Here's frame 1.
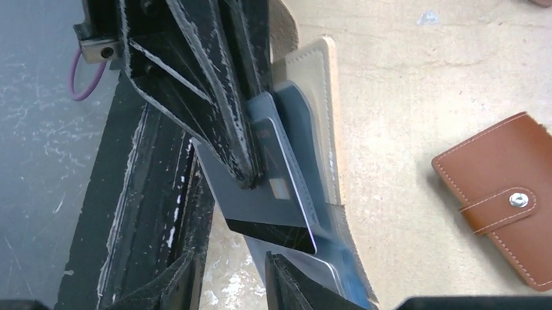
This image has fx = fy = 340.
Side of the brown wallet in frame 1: right.
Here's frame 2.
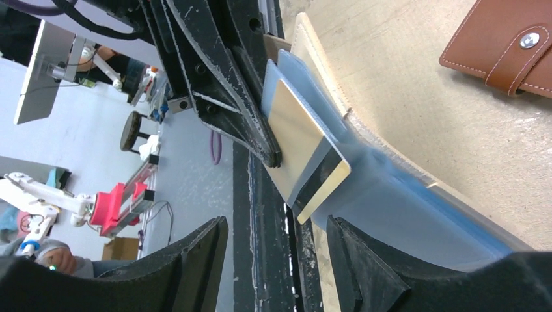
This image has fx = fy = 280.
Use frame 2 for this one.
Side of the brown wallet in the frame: right.
